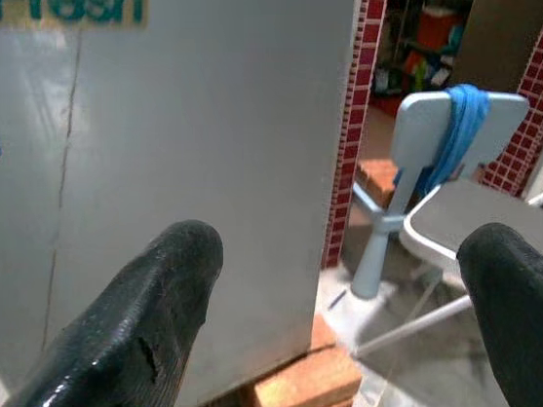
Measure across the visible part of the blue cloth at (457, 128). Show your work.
Real span ≈ 23.3 cm
Edge pixels: (441, 183), (471, 84)
Span in the image = sqrt((471 - 441)^2 + (183 - 84)^2) = 103 px
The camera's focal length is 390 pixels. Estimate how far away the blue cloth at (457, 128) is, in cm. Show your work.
Depth = focal length * real span / span in the image = 390 * 23.3 / 103 = 88.2 cm
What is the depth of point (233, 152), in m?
0.437
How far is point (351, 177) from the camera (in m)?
1.087
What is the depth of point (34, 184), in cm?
34.4
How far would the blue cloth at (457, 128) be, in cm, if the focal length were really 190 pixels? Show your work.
Depth = focal length * real span / span in the image = 190 * 23.3 / 103 = 43.0 cm
